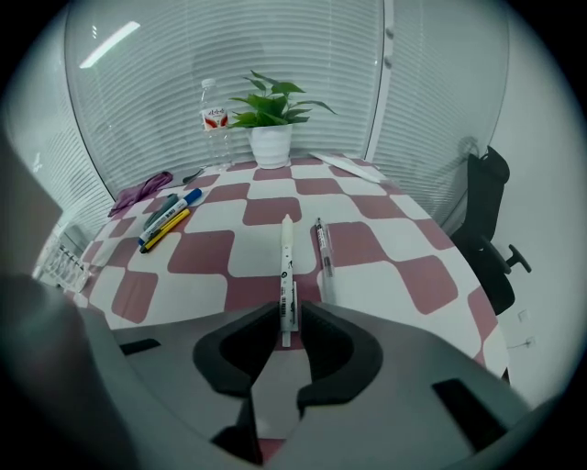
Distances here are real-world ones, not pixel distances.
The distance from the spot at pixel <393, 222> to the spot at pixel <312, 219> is one hundred twenty-six millimetres.
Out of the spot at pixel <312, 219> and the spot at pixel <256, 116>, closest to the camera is the spot at pixel <312, 219>.
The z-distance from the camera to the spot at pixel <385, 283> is one hundred twenty millimetres.
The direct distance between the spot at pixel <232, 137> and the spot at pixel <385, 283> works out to four hundred ninety-six millimetres.
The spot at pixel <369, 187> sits two hundred fifty-two millimetres from the camera.
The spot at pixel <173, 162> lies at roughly three hundred sixty-three millimetres from the camera.
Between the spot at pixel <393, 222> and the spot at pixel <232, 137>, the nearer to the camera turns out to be the spot at pixel <393, 222>.
